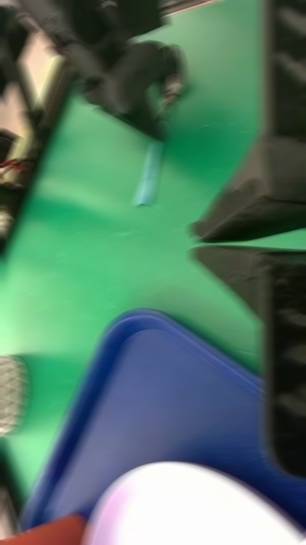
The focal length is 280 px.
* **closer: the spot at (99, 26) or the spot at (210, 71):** the spot at (99, 26)
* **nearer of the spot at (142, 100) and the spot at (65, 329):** the spot at (142, 100)
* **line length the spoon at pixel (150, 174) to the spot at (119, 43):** 13.4 cm
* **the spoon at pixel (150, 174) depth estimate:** 35.3 cm
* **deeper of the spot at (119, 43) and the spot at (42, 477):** the spot at (42, 477)
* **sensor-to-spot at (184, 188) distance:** 31.7 cm
